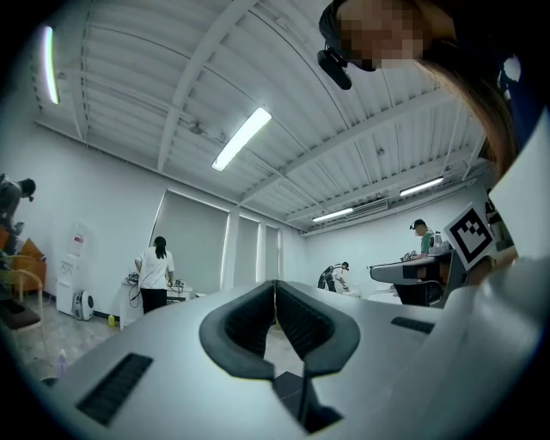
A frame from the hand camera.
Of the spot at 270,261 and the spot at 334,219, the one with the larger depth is the spot at 334,219.
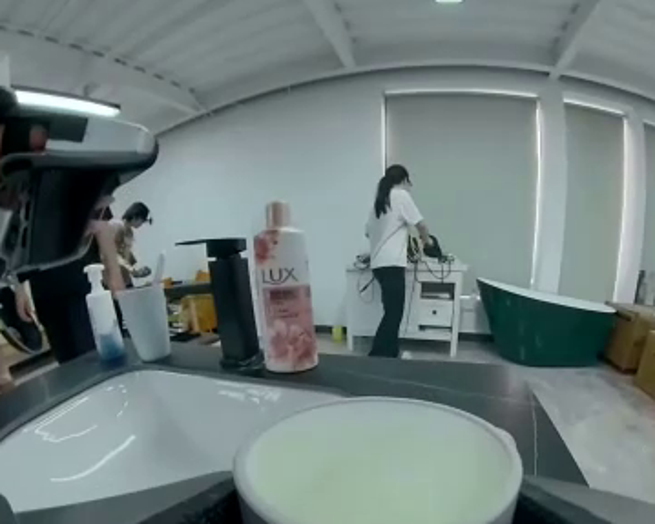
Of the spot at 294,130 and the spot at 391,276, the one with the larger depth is the spot at 294,130.
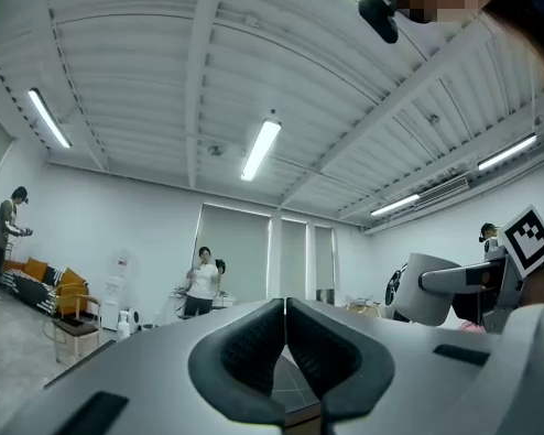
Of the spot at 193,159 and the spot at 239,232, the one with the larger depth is the spot at 239,232.
